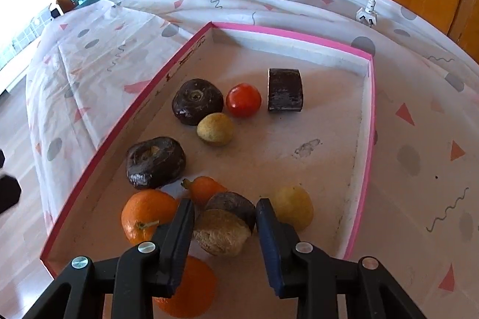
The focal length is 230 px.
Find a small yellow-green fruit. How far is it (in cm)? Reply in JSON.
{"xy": [215, 128], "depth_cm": 16.4}
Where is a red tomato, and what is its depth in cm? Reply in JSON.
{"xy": [243, 100], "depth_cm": 17.5}
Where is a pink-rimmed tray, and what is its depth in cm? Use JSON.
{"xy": [371, 123], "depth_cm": 14.2}
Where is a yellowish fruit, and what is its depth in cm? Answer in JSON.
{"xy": [294, 206], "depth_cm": 12.7}
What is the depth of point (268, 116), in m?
0.19
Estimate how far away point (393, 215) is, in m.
0.13
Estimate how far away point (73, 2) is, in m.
1.66
